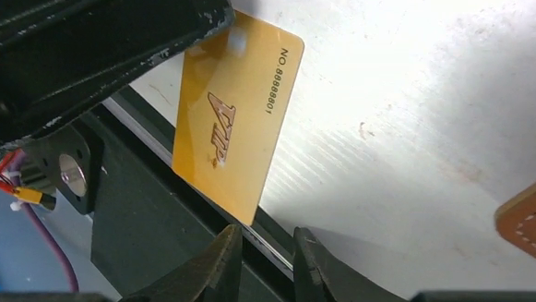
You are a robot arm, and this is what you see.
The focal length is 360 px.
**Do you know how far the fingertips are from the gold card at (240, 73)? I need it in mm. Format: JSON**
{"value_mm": 65}

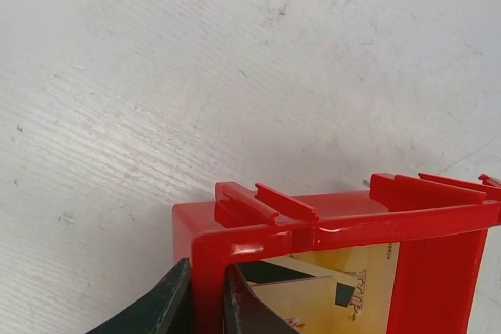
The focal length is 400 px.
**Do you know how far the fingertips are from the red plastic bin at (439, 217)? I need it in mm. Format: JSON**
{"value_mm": 87}

